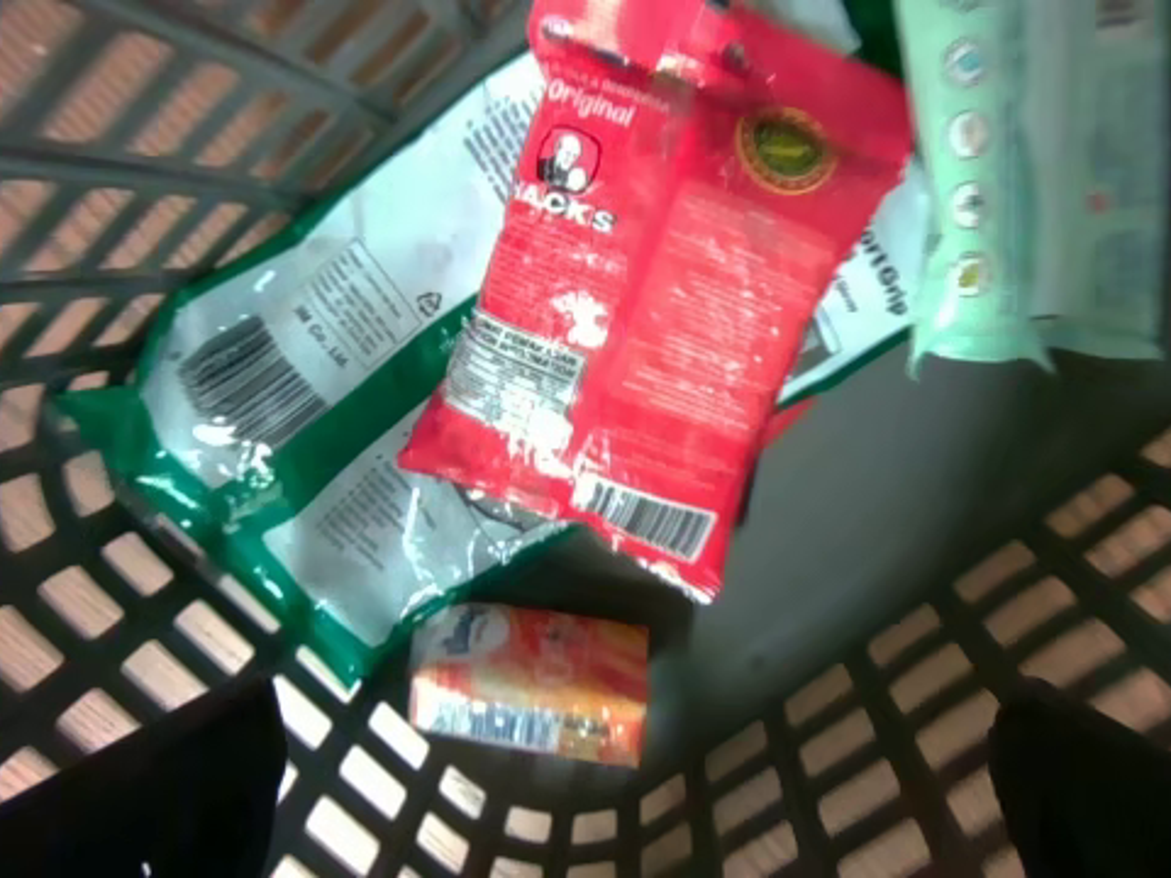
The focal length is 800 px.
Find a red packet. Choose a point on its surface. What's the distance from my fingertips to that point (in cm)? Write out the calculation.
Where the fingertips would meet: pixel (625, 721), depth ≈ 9.5 cm
Red packet: pixel (533, 674), depth ≈ 25.1 cm
Ahead = object depth − fingertip depth = 25.1 − 9.5 = 15.6 cm
Right of the fingertips ≈ -3.1 cm
Down from the fingertips ≈ 4.0 cm
Distance = √(ahead² + right² + down²) = √(15.6² + (-3.1)² + 4.0²) = 16.4 cm
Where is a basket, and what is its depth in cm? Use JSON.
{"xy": [93, 137], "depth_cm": 15.6}
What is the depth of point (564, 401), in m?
0.232
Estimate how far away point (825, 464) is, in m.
0.270
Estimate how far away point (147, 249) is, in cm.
20.1
